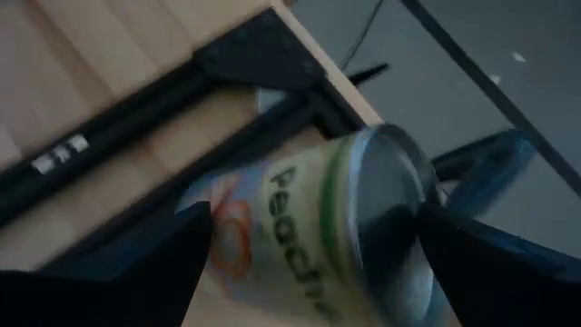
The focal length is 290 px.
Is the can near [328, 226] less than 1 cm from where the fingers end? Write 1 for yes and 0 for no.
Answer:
0
